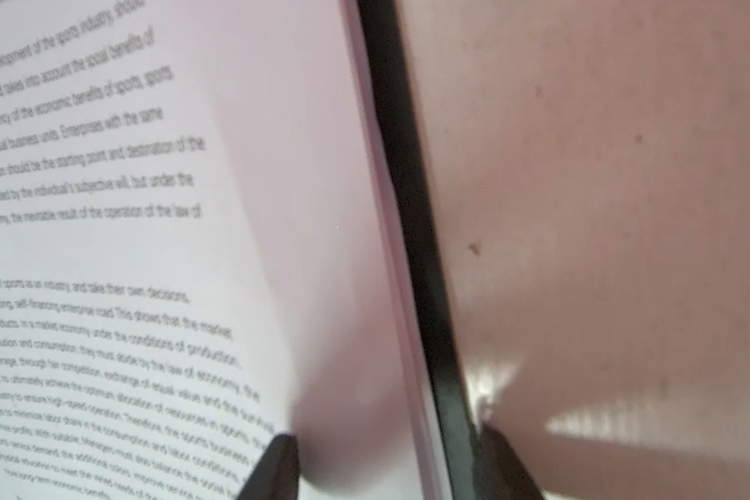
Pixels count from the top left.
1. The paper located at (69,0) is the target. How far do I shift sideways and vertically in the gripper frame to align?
left by 5.9 centimeters, then up by 7.4 centimeters
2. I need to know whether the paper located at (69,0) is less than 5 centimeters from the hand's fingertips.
no
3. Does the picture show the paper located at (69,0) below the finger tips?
no
